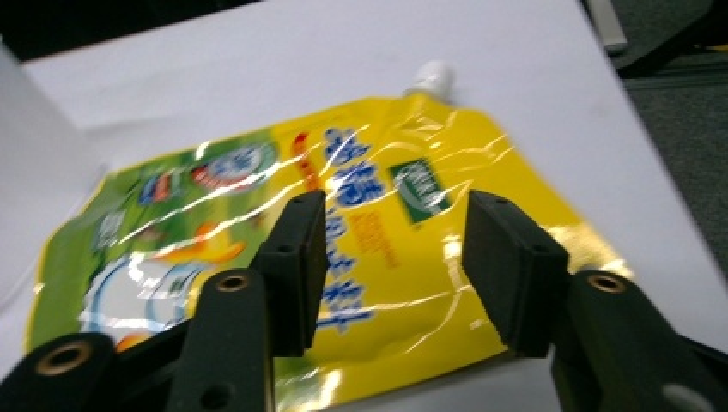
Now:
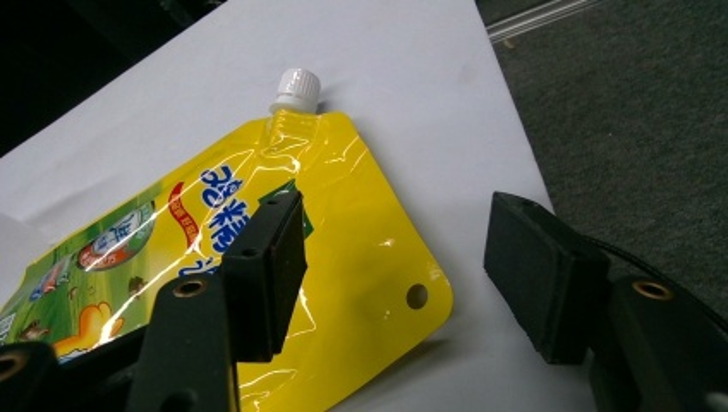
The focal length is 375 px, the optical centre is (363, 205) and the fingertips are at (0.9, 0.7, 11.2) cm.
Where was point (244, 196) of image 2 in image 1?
[373, 161]
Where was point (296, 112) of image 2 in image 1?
[433, 100]
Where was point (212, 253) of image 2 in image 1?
[336, 204]
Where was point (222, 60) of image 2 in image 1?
[317, 38]
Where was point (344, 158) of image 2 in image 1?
[485, 150]
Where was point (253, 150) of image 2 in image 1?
[381, 122]
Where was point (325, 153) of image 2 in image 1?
[463, 142]
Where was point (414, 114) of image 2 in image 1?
[545, 129]
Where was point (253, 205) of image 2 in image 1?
[382, 170]
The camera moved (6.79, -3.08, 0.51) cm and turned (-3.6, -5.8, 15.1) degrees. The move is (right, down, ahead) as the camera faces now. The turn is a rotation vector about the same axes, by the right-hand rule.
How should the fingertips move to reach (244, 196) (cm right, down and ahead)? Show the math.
Match in image 1: (373, 161)
Lens distortion: small
With the camera's turn undone = (373, 161) rotated by (3.6, 5.8, -15.1) degrees = (396, 131)
Disparity in x = 396 − 244 = 152 px
Pixels from centre = 396 − 363 = 33 px
Depth = (focal length × move right − pixels from centre × move ahead) / disparity = (375 × 6.79 − 33 × 0.51) / 152 = (2546.25 − 16.83) / 152 = 2529.42 / 152 = 16.6 cm
Right of the camera = (x − centre x) × depth / focal length = (244 − 363) × 16.6 / 375 = -5.3 cm
Down from the camera = (y − centre y) × depth / focal length = (196 − 205) × 16.6 / 375 = -0.4 cm
From the fingertips = (right, down, depth) − fingertips = (-5.3, -0.4, 16.6) − (0.9, 0.7, 11.2) = (-6.2, -1.1, 5.4) cm
Between the fingers? no
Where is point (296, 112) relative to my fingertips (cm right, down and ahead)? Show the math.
Match in image 1: (433, 100)
Lens distortion: small
With the camera's turn undone = (433, 100) rotated by (3.6, 5.8, -15.1) degrees = (440, 51)
Disparity in x = 440 − 296 = 144 px
Pixels from centre = 440 − 363 = 77 px
Depth = (focal length × move right − pixels from centre × move ahead) / disparity = (375 × 6.79 − 77 × 0.51) / 144 = (2546.25 − 39.27) / 144 = 2506.98 / 144 = 17.4 cm
Right of the camera = (x − centre x) × depth / focal length = (296 − 363) × 17.4 / 375 = -3.1 cm
Down from the camera = (y − centre y) × depth / focal length = (112 − 205) × 17.4 / 375 = -4.3 cm
From the fingertips = (right, down, depth) − fingertips = (-3.1, -4.3, 17.4) − (0.9, 0.7, 11.2) = (-4.0, -5.0, 6.2) cm
Between the fingers? no
